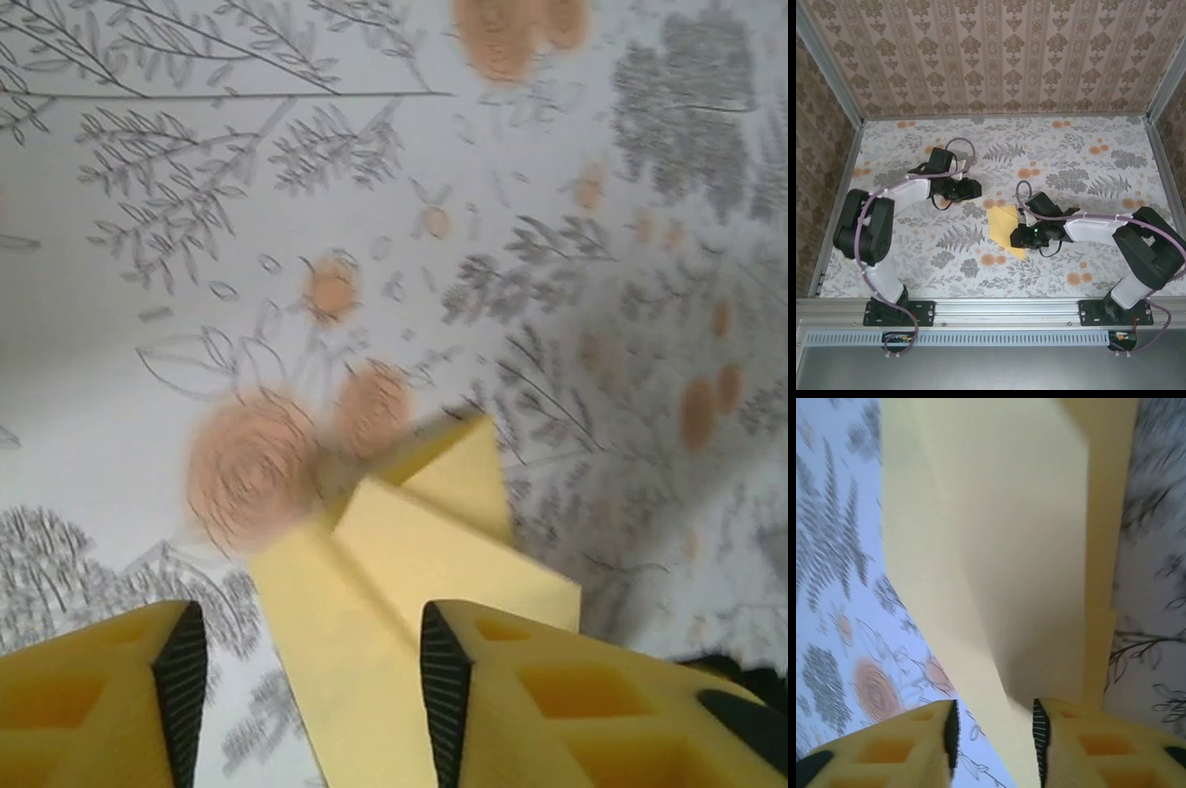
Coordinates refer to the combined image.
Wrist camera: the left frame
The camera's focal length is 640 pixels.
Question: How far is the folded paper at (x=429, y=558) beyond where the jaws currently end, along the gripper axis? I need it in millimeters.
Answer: 79

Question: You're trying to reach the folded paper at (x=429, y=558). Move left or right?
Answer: right

